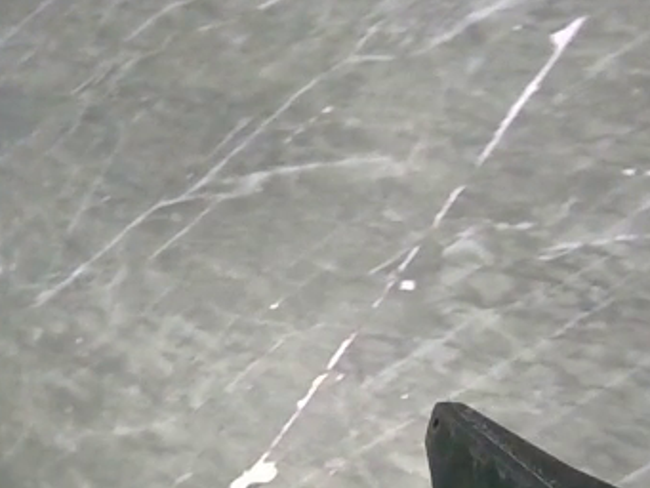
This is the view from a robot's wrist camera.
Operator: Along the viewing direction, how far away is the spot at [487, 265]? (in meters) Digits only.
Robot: 0.441
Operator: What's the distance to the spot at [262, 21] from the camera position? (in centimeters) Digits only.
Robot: 55.9
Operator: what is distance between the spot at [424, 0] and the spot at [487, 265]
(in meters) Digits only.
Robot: 0.179
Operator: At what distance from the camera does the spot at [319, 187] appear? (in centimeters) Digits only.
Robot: 49.2
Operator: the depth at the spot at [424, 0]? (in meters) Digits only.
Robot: 0.522
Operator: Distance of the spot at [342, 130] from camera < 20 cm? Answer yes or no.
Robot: no
